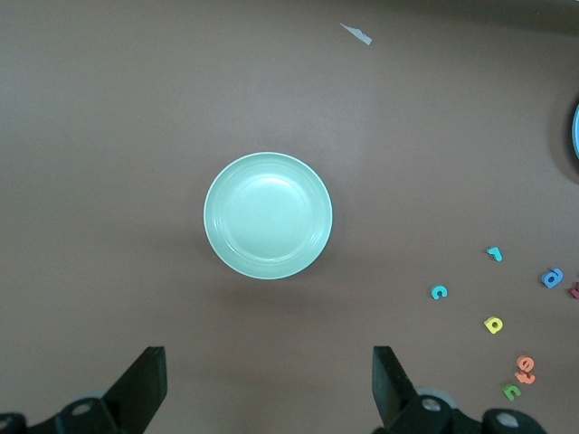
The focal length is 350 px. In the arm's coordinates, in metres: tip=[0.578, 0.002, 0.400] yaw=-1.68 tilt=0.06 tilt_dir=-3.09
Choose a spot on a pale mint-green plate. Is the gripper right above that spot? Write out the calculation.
Pale mint-green plate: at (268, 205)
Spot straight below the gripper: (283, 222)
Offset right in the picture ≈ -0.023 m
Offset up in the picture ≈ 0.027 m
Picture right, in the arm's axes = (cos(yaw), sin(yaw)) = (cos(-1.68), sin(-1.68)) = (-0.109, -0.994)
Picture up, in the arm's axes = (-sin(yaw), cos(yaw)) = (0.994, -0.109)
Move = offset right × picture right + offset up × picture up = -0.023 × (-0.109, -0.994) + 0.027 × (0.994, -0.109) = (0.029, 0.020) m
Target = tip + move = (0.578, 0.002) + (0.029, 0.020) = (0.607, 0.022) m
Length of the move = √(0.029² + 0.020²) = 0.035 m
Lined up (within 0.02 m)? 0.035 ≥ 0.02, so no
